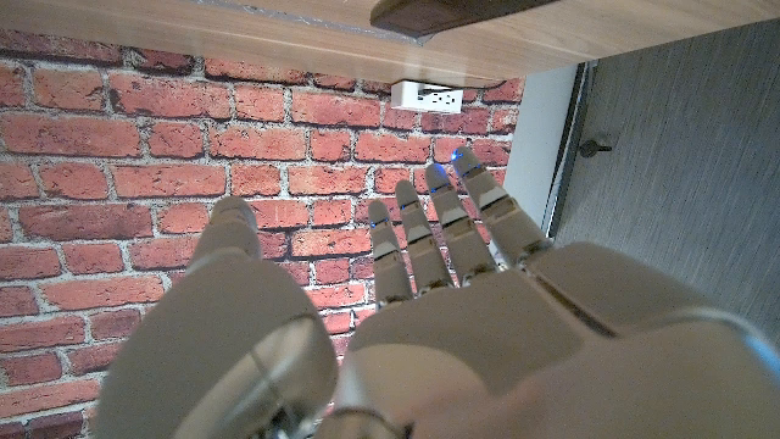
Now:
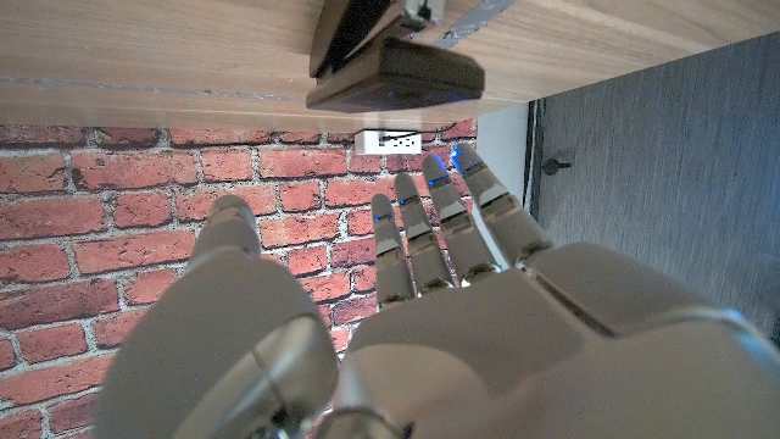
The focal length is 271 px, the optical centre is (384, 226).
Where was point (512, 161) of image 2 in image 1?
[548, 138]
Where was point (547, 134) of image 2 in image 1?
[591, 112]
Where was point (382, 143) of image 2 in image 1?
[420, 96]
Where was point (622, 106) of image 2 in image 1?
[684, 87]
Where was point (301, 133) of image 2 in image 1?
[337, 77]
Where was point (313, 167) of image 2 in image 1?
[346, 116]
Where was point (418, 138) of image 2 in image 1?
[459, 95]
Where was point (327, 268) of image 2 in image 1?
[350, 223]
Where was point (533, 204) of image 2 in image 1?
[562, 187]
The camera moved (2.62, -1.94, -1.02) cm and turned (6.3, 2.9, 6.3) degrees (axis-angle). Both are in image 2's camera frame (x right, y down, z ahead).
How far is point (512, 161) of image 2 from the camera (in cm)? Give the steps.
Same point in image 1: (548, 138)
Lens distortion: small
With the camera's turn undone = (548, 138) rotated by (-6.3, -2.9, -6.3) degrees = (517, 156)
Disparity in x = 517 - 512 = 5 px, too small to triangulate
Depth by eye ~ 172.4 cm
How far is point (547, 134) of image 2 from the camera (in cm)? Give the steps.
Same point in image 1: (591, 112)
Lens distortion: small, but non-square pixels can throw off triangulation
Depth by eye ~ 160.6 cm
